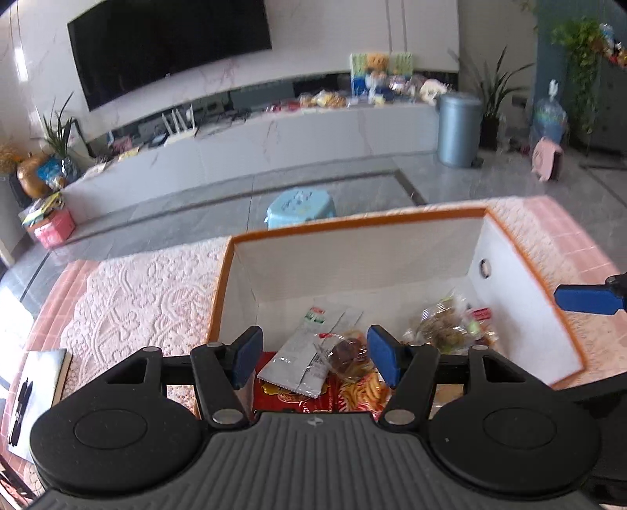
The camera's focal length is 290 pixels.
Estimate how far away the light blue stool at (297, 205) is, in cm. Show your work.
Physical size: about 23.4 cm
Edges: (267, 212), (331, 199)
Size in the image = sqrt((331 - 267)^2 + (212 - 199)^2) = 65 px
Distance from the camera = focal length * physical size / size in the image = 290 * 23.4 / 65 = 104.4 cm
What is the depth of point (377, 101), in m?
1.397
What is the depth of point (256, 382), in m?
0.264
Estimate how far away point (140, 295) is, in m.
0.408
